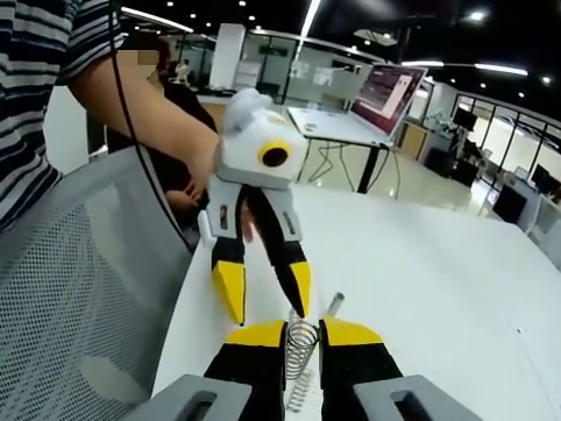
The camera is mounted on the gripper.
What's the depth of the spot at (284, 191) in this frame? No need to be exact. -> Approximately 25cm
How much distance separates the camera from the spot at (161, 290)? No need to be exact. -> Approximately 29cm
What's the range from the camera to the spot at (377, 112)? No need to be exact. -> Approximately 70cm
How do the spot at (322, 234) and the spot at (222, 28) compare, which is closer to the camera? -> The spot at (322, 234)
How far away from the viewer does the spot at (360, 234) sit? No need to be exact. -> Approximately 49cm
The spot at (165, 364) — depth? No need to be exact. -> Approximately 20cm
